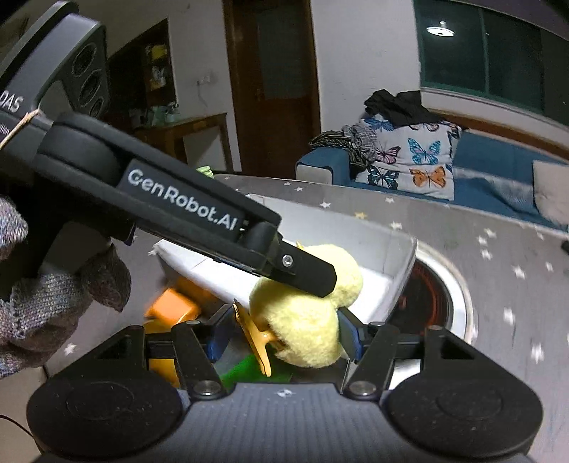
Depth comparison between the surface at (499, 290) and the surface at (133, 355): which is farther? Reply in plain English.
Checking the surface at (499, 290) against the surface at (133, 355), the farther from the camera turns out to be the surface at (499, 290).
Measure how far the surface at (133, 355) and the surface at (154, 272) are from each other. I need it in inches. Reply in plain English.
The estimated distance from the surface at (154, 272) to the surface at (133, 355) is 14.8 inches.
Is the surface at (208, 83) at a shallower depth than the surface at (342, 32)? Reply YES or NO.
NO
